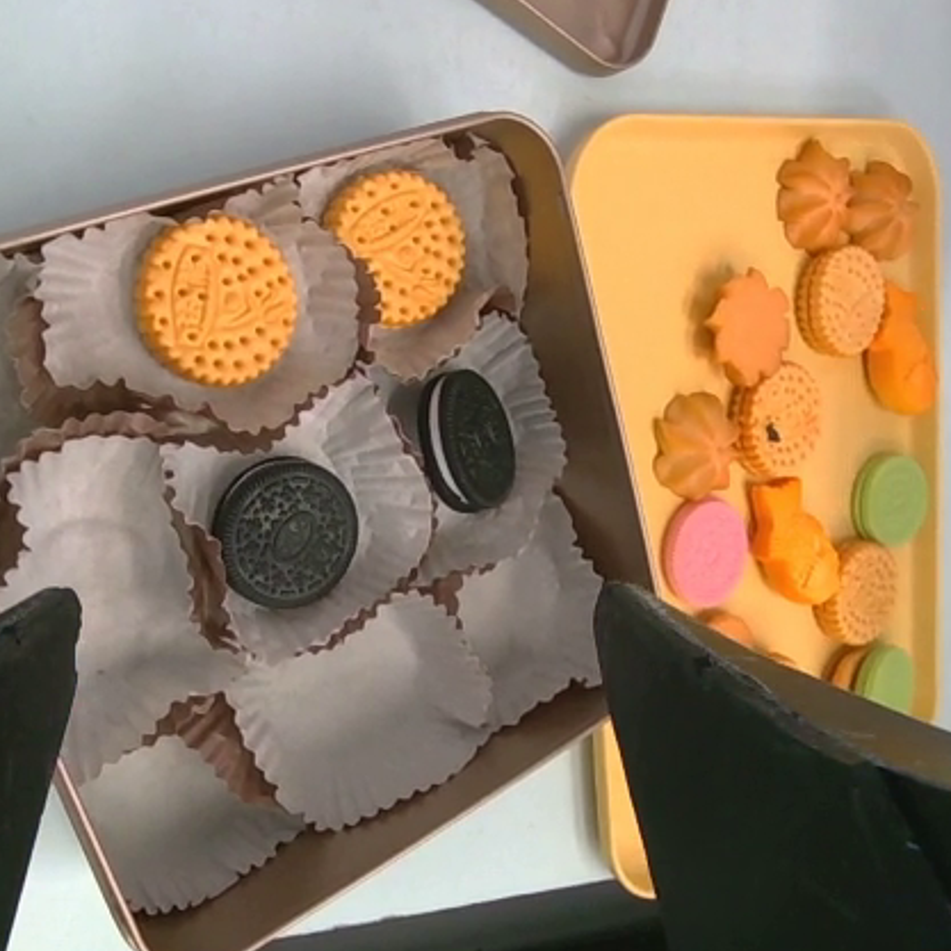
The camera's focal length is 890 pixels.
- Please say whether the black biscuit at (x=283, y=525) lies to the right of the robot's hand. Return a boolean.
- False
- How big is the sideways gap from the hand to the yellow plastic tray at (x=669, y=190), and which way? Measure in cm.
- Right: 12.7 centimeters
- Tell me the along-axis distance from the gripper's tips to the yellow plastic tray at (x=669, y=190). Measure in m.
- 0.227 meters
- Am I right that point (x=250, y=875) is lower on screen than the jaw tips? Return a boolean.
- True
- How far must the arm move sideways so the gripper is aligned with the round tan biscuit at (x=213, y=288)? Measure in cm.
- Left: 3.4 centimeters
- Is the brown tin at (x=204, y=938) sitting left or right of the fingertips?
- Left
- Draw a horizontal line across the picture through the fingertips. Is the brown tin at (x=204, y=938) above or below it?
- Below
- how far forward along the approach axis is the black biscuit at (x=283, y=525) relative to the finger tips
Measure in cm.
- 8.0 centimeters
